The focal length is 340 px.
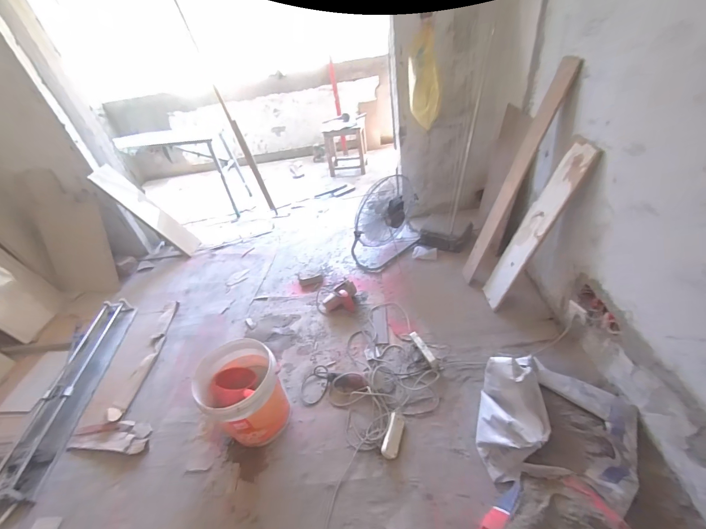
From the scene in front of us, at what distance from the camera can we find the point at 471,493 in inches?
45.02

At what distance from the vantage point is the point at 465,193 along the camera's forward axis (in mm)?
1802

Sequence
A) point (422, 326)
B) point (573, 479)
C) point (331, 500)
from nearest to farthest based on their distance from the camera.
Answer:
point (573, 479) < point (331, 500) < point (422, 326)

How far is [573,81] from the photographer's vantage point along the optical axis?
1158mm

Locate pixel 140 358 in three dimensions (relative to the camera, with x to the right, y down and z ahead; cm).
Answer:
(-104.0, 46.1, 164.0)

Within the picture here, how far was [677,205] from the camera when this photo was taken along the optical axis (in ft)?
2.96

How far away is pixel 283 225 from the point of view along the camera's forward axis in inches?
94.43

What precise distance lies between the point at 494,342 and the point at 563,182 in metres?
0.71

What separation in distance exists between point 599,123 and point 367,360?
1.25 meters

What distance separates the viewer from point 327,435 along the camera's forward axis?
1.33 metres

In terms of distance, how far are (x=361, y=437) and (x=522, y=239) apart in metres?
1.05

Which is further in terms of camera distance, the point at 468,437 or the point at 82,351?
the point at 82,351

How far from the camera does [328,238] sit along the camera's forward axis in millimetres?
2209

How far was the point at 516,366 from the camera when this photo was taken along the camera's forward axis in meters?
1.16

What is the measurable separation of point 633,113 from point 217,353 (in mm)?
1566

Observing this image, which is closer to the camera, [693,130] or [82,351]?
[693,130]

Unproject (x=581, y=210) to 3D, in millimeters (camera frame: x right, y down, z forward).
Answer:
(846, -202, 1242)

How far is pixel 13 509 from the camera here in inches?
47.37

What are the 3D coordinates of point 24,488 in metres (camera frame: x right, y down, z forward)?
(-1.216, 0.830, 1.243)

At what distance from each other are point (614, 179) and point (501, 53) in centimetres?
84.8

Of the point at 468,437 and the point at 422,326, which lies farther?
the point at 422,326

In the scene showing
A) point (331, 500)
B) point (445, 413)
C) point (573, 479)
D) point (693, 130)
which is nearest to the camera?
point (693, 130)

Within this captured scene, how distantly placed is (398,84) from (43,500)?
2.28 meters
